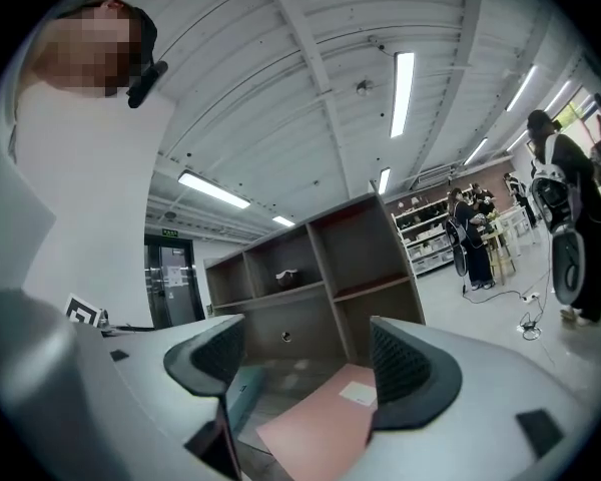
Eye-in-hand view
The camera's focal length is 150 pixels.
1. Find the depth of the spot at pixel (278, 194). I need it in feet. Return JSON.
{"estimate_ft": 11.2}
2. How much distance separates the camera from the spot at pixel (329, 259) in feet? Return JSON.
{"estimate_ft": 2.0}
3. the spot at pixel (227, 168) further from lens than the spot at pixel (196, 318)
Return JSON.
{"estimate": false}
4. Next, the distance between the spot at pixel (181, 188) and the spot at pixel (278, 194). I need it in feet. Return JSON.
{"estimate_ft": 6.6}
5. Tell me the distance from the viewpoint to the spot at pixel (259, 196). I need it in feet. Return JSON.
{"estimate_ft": 10.8}
